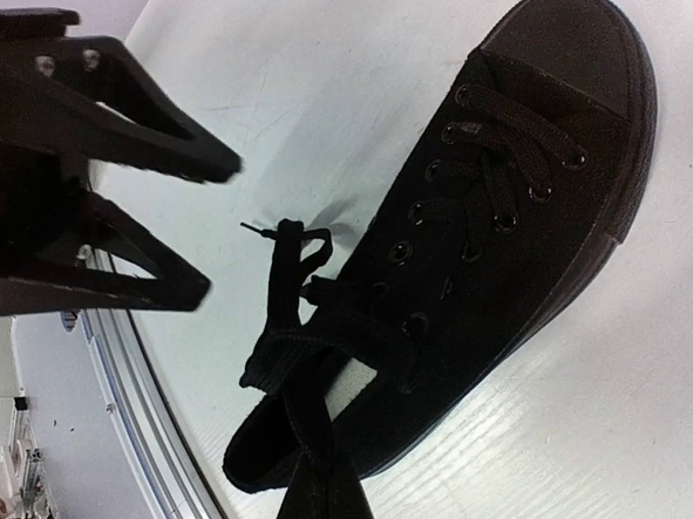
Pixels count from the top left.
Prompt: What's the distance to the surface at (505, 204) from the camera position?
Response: Approx. 0.128m.

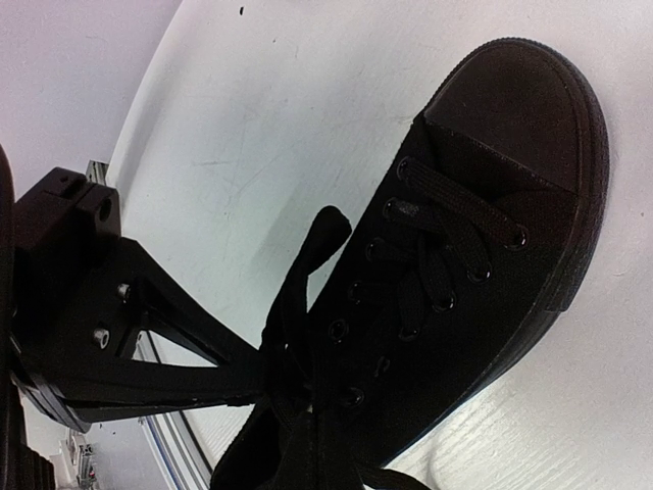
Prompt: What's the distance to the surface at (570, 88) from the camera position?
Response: Approx. 0.087m.

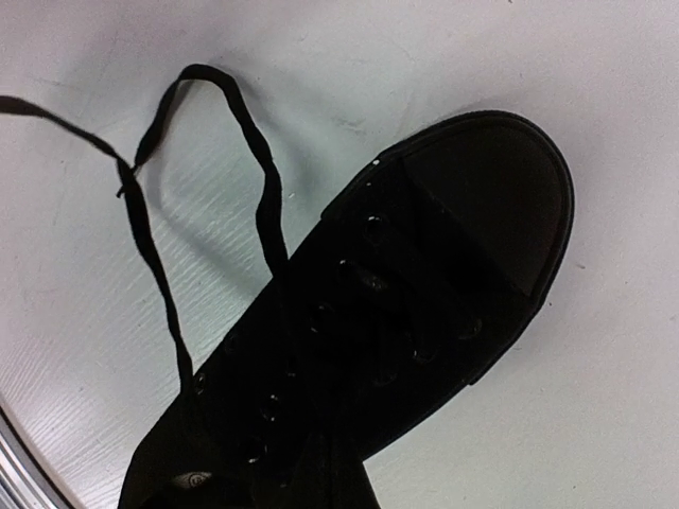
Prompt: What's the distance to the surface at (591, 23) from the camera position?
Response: Approx. 0.139m.

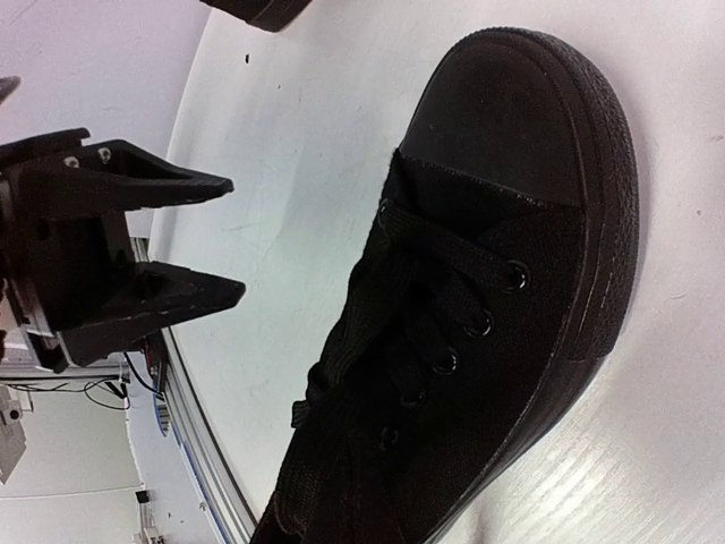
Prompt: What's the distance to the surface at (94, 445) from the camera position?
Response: Approx. 1.238m.

